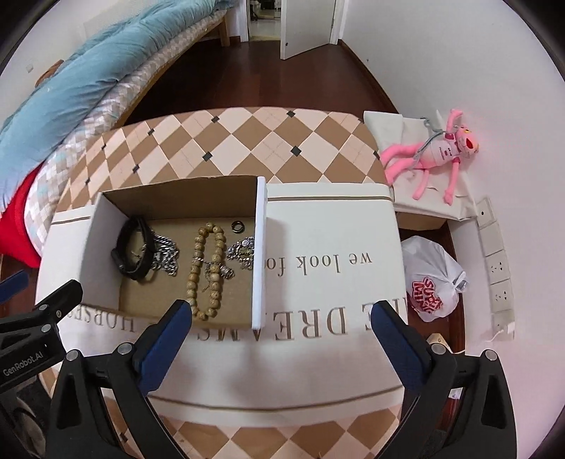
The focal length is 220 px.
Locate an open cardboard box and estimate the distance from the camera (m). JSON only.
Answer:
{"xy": [176, 198], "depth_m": 0.199}

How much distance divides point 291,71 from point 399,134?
0.990 m

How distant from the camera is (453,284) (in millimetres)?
477

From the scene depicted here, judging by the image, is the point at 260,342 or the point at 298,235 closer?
the point at 260,342

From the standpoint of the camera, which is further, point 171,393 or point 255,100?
point 255,100

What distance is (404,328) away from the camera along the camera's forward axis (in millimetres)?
78

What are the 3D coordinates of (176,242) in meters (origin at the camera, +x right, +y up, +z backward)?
(-0.119, -0.002, -0.228)

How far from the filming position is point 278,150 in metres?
0.279

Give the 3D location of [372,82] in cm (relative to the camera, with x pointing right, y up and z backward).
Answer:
(61.8, 107.0, -109.7)

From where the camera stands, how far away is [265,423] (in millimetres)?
162

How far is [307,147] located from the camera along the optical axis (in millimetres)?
283

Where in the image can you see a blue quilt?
(70, 74)

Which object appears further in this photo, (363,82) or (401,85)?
(363,82)

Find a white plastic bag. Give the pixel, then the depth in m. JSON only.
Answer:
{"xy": [430, 282], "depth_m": 0.500}

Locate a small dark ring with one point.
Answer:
(238, 226)

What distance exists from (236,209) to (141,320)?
0.545 feet

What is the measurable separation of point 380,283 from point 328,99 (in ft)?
3.928

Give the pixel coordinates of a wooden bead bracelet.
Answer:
(208, 272)

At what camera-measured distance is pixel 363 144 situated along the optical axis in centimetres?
29.2

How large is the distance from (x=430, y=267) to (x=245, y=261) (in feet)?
1.904

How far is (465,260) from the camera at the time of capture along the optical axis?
22.04 inches

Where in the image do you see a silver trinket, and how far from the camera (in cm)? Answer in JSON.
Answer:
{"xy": [242, 251], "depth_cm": 22.5}

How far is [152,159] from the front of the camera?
27.6 centimetres
